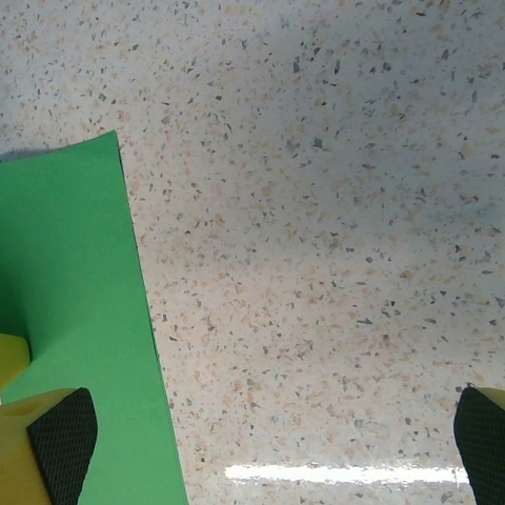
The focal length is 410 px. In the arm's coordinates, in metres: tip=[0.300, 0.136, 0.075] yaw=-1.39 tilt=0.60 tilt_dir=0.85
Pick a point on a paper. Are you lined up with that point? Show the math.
Paper: pixel (68, 317)
Where the gripper would land if lowered straight down: (344, 349)
Error right in the picture ≈ -0.142 m
Error up in the picture ≈ 0.005 m
Picture right, in the arm's axes = (cos(yaw), sin(yaw)) = (cos(-1.39), sin(-1.39)) = (0.180, -0.984)
Picture up, in the arm's axes = (-sin(yaw), cos(yaw)) = (0.984, 0.180)
Move = error right · picture right + error up · picture up = -0.142 · (0.180, -0.984) + 0.005 · (0.984, 0.180) = (-0.021, 0.141) m
New position = tip + move = (0.300, 0.136) + (-0.021, 0.141) = (0.279, 0.277) m
Distance to move = √((-0.021)² + 0.141²) = 0.143 m
Lined up (within 0.02 m)? 0.143 ≥ 0.02, so no
